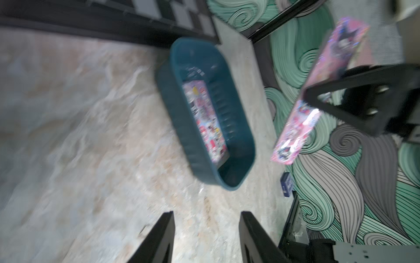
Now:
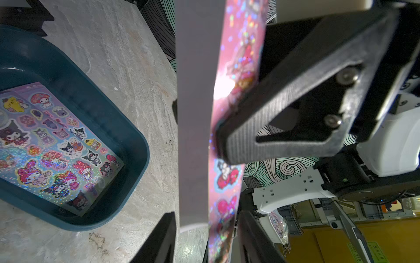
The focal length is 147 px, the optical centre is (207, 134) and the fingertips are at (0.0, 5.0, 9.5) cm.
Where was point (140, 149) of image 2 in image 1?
[248, 148]
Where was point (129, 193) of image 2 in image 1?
[243, 177]
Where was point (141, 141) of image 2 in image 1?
[251, 141]
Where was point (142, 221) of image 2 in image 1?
[230, 211]
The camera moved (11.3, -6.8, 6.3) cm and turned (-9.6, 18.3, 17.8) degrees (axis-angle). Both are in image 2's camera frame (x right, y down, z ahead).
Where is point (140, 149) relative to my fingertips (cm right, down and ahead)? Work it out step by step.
In image 1: (248, 148)
Lens distortion: small
With the camera's turn undone = (248, 148) rotated by (9.6, -18.3, -17.8) degrees = (199, 118)
Disparity in x = 199 - 140 = 59 px
Pixels from centre = 199 - 207 = -8 px
Depth = (focal length × move right - pixels from centre × move ahead) / disparity = (147 × 11.3 - (-8) × 6.3) / 59 = (1661.1 - (-50.4)) / 59 = 1711.5 / 59 = 29.0 cm
Right of the camera ≈ -13.2 cm
Down from the camera ≈ 2.8 cm
Offset = (right, down, depth) - fingertips = (-13.2, 2.8, 29.0) - (0.0, 5.0, 9.5) = (-13.2, -2.2, 19.5) cm
Between the fingers? no
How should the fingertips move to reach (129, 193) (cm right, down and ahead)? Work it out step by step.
In image 1: (243, 177)
Lens distortion: small
With the camera's turn undone = (243, 177) rotated by (9.6, -18.3, -17.8) degrees = (203, 145)
Disparity in x = 203 - 129 = 74 px
Pixels from centre = 203 - 207 = -4 px
Depth = (focal length × move right - pixels from centre × move ahead) / disparity = (147 × 11.3 - (-4) × 6.3) / 74 = (1661.1 - (-25.2)) / 74 = 1686.3 / 74 = 22.8 cm
Right of the camera ≈ -12.0 cm
Down from the camera ≈ 8.5 cm
Offset = (right, down, depth) - fingertips = (-12.0, 8.5, 22.8) - (0.0, 5.0, 9.5) = (-12.0, 3.5, 13.3) cm
Between the fingers? no
